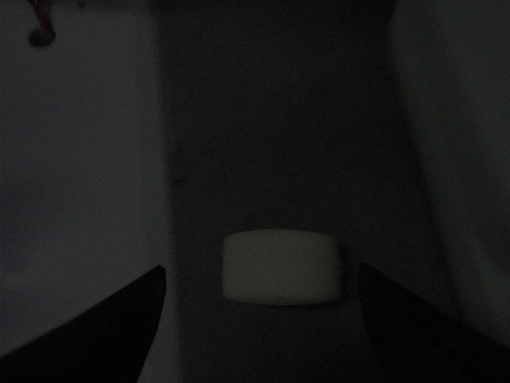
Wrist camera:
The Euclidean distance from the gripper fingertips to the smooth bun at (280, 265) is five centimetres.
